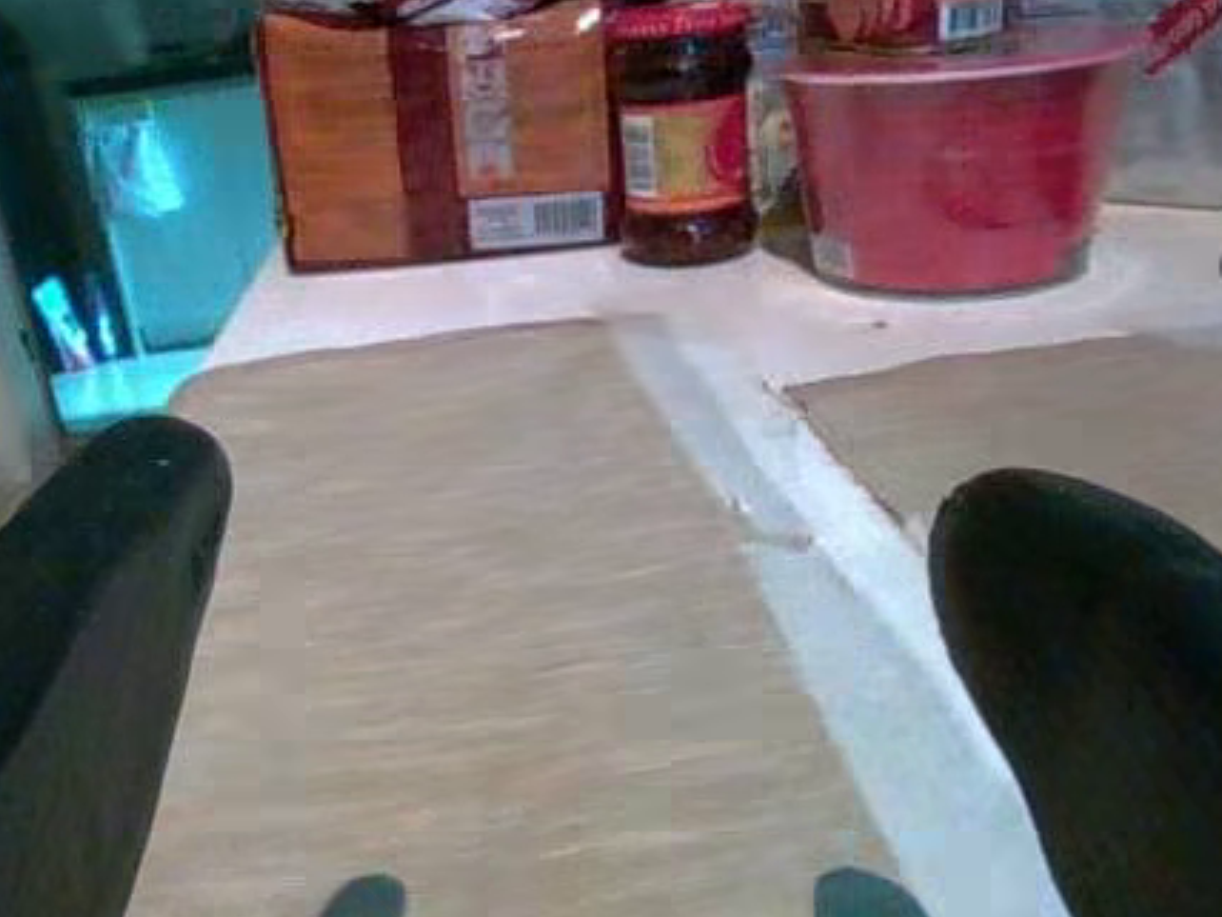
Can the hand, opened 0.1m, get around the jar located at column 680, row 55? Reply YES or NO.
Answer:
YES
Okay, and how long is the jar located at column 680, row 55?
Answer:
about 0.107m
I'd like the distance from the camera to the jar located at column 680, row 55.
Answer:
about 0.476m
